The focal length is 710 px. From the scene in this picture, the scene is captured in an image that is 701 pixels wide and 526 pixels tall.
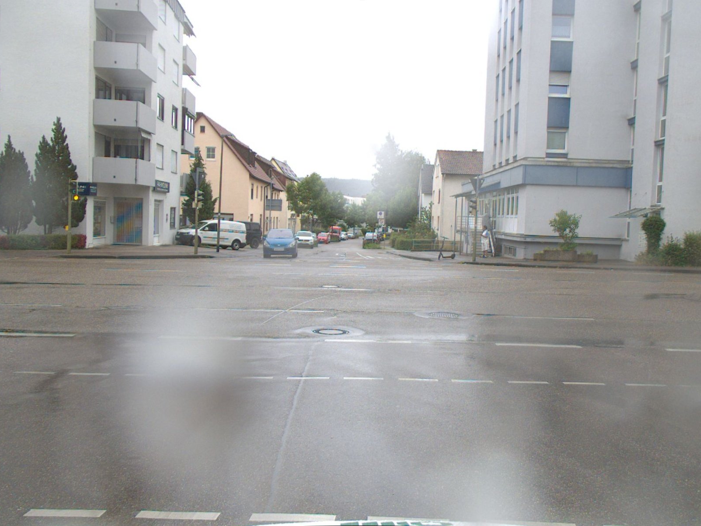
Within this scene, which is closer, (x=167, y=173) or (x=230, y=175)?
(x=167, y=173)

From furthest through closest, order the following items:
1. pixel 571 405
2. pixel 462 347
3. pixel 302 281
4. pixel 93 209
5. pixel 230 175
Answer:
pixel 230 175 → pixel 93 209 → pixel 302 281 → pixel 462 347 → pixel 571 405

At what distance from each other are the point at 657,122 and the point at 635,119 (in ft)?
9.01

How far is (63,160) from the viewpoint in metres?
33.4

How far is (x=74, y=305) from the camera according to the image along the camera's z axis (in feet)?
53.2

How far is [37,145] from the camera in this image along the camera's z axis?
114 ft

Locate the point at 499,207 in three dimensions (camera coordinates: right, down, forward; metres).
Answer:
(9.66, -3.44, 45.80)

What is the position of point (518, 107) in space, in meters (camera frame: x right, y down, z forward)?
(9.44, -8.36, 39.64)

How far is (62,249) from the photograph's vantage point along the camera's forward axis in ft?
109

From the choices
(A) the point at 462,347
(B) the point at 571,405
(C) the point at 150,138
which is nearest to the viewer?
(B) the point at 571,405

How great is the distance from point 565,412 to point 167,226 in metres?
39.5

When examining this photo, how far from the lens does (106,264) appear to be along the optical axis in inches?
1081

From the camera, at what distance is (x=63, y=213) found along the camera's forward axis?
32845 millimetres

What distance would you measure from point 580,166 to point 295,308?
82.2ft

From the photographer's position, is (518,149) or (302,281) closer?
(302,281)

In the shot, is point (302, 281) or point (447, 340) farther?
point (302, 281)

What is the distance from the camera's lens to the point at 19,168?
31602 mm

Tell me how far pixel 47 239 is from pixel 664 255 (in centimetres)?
2755

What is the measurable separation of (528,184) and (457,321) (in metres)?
24.0

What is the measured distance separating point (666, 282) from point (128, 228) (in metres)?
28.2

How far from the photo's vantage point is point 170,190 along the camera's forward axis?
45.1 m

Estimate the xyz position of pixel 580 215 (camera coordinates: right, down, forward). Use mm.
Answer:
(12137, -2418, 37145)

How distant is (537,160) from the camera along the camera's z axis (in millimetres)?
36882
